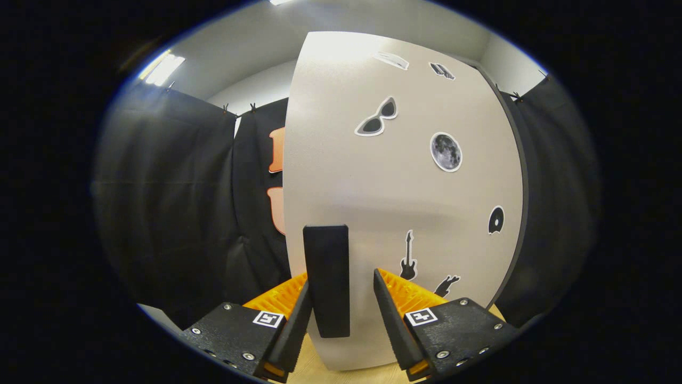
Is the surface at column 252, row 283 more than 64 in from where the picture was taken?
nope
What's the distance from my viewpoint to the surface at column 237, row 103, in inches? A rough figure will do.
It's about 46 in away.
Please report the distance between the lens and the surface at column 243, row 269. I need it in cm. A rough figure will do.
The camera is 90 cm from the surface at column 243, row 269.
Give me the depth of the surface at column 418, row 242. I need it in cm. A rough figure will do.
Estimated at 17 cm.
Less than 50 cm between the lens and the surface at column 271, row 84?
nope
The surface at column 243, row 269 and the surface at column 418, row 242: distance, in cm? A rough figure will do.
They're about 113 cm apart.
